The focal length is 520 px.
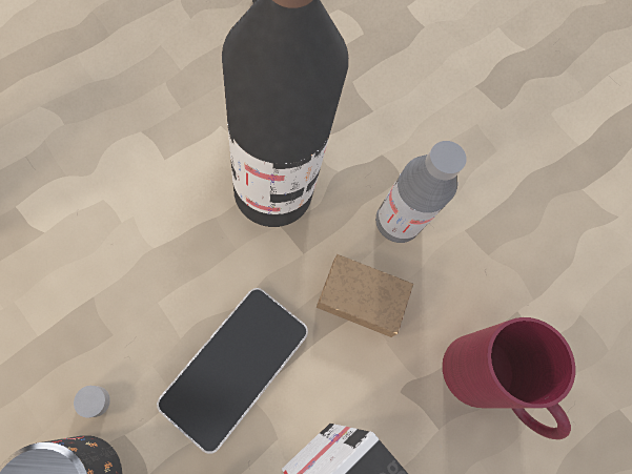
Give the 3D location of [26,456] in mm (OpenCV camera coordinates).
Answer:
(-214, 162, 370)

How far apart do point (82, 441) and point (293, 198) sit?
28.2cm

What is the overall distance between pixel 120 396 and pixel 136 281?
115mm

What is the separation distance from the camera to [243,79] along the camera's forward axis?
33.7 cm

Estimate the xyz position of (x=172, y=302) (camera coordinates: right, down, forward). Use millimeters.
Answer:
(-147, 67, 526)

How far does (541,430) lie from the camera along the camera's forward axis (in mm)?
484

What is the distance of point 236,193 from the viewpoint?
0.54 metres

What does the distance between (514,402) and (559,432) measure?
0.195 ft

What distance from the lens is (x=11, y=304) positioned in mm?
506

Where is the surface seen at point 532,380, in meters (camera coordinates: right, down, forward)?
(0.198, 0.133, 0.497)

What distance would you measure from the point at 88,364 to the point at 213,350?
12.4 cm

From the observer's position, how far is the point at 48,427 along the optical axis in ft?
1.56

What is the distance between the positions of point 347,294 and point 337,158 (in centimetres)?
16.7

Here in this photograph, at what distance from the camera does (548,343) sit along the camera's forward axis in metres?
0.47

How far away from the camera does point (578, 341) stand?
22.18 inches

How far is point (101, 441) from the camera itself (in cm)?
46.2

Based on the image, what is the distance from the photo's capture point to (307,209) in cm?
57.5
